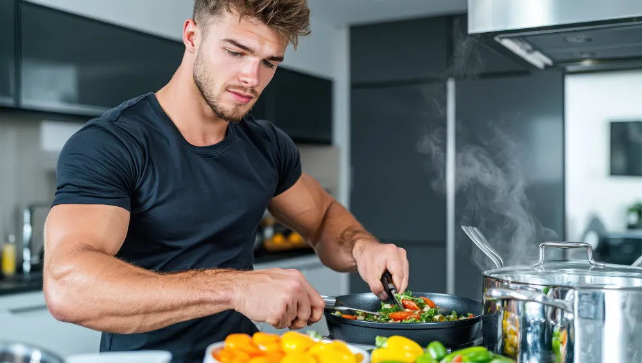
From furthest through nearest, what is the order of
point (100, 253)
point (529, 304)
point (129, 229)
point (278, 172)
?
point (278, 172), point (129, 229), point (100, 253), point (529, 304)

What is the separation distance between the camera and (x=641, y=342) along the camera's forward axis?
90cm

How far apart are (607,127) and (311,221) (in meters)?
2.48

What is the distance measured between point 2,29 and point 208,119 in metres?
1.50

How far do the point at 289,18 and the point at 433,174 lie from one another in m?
3.15

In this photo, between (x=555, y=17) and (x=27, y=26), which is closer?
(x=555, y=17)

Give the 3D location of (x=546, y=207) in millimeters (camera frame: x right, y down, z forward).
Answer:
(1421, 166, 3979)

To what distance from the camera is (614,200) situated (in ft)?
11.8

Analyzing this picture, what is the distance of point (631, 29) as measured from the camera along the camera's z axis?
5.12 feet

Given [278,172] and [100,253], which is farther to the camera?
[278,172]

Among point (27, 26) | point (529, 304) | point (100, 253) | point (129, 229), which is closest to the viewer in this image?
point (529, 304)

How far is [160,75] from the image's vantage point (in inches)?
128

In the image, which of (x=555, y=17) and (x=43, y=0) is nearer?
(x=555, y=17)

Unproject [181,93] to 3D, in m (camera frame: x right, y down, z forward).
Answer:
(-0.32, -0.20, 1.43)

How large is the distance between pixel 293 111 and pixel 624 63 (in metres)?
2.03

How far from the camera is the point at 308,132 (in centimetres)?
444

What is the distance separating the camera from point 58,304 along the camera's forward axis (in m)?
1.06

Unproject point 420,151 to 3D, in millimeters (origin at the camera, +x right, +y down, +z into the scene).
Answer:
(702, -214, 4457)

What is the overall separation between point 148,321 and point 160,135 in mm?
469

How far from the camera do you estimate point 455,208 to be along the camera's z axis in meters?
4.30

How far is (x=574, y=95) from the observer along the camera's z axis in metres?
3.74

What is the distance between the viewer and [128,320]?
3.47 feet

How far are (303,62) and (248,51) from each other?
10.2 ft
